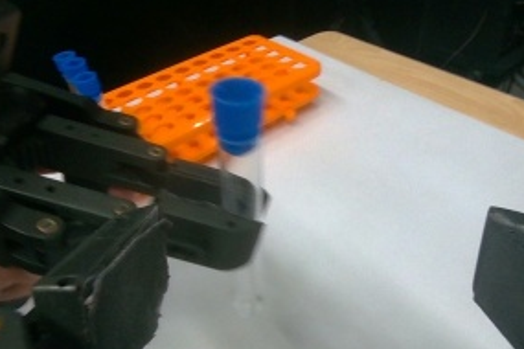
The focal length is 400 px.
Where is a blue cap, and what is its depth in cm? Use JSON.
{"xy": [236, 92], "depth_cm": 11.4}
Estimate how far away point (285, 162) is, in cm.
37.5
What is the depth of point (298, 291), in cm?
27.5
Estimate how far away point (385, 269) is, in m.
0.281
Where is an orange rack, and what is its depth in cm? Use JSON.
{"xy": [166, 98], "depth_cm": 39.1}
